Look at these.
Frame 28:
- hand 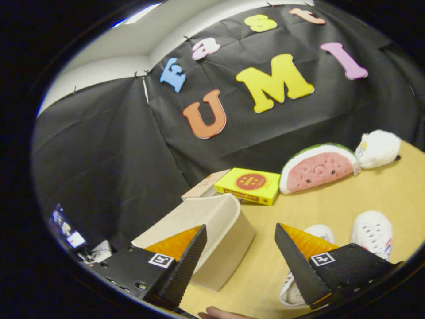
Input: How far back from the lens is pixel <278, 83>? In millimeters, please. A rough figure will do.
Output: 595
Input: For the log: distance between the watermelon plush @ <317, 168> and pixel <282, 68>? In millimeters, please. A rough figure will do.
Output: 627
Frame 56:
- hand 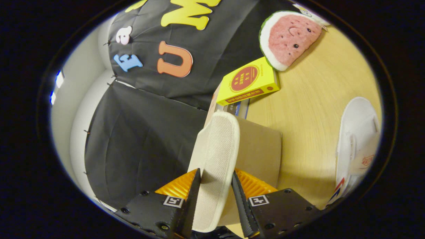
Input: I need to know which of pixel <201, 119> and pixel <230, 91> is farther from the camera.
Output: pixel <201, 119>
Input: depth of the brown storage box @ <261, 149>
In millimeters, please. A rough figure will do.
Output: 164
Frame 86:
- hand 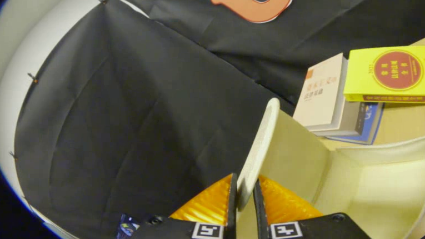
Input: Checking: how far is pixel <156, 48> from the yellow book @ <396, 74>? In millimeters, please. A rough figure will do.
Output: 1040
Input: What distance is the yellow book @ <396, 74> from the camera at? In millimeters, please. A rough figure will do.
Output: 235
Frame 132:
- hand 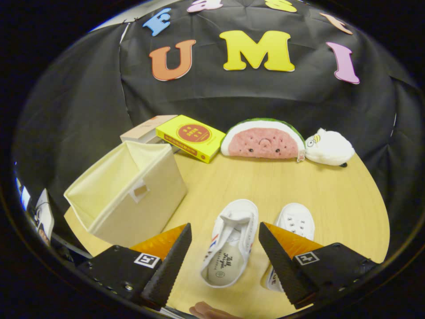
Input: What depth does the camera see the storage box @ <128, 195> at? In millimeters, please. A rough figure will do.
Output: 203
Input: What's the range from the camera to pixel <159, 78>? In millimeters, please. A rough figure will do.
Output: 730
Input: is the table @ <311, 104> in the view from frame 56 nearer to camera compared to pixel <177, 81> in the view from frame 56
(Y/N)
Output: Y
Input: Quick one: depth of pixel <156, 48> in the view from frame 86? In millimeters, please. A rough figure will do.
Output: 877
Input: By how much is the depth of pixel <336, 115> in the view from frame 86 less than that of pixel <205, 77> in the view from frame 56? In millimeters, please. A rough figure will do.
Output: 402
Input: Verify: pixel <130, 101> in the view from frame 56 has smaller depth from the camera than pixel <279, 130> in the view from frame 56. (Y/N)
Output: N
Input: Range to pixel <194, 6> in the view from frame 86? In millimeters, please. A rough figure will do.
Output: 723
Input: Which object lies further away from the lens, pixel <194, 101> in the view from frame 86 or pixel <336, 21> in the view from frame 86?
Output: pixel <194, 101> in the view from frame 86
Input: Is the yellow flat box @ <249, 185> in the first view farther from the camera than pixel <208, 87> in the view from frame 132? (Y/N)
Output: N
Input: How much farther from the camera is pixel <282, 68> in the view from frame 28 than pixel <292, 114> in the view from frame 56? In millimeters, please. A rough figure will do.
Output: 329
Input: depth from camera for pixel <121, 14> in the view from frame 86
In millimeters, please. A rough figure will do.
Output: 846
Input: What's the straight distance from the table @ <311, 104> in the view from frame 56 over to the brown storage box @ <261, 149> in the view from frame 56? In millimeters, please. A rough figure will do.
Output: 157
